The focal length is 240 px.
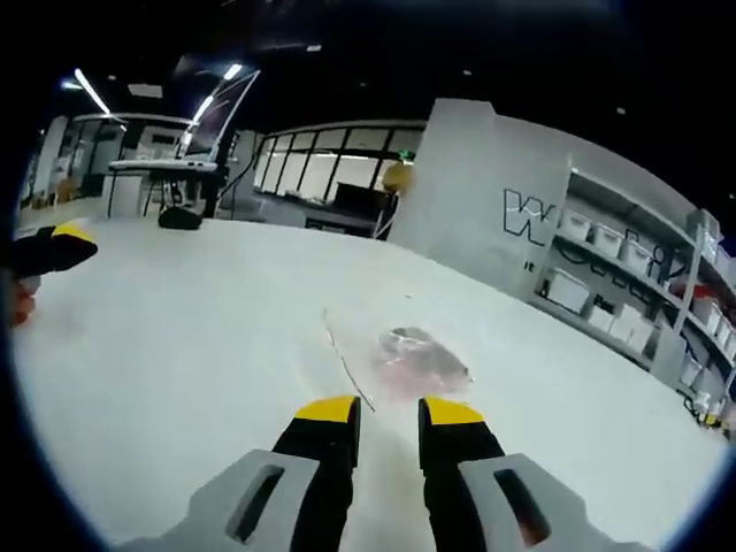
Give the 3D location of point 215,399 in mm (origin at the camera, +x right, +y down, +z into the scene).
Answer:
(-92, 62, 101)

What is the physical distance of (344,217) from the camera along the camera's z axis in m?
2.36

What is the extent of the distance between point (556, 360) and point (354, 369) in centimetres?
34.3

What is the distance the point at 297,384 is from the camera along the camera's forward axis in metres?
0.14

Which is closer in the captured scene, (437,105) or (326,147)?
(437,105)

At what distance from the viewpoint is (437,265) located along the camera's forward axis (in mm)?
923

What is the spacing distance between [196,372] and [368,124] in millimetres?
4405

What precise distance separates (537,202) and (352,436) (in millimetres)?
2685

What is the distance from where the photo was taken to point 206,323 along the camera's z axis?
15.7cm

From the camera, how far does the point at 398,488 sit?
0.09 metres

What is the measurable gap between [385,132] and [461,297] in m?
3.83

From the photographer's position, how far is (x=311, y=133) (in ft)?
13.67

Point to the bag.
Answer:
(397,357)

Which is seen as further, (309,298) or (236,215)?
(236,215)

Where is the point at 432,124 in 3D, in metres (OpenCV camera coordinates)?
(0.625, -1.954, 2.411)

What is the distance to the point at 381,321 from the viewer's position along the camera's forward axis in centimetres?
27.6

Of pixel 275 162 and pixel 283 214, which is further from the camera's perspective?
pixel 275 162

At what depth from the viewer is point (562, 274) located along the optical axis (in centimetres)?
163.9
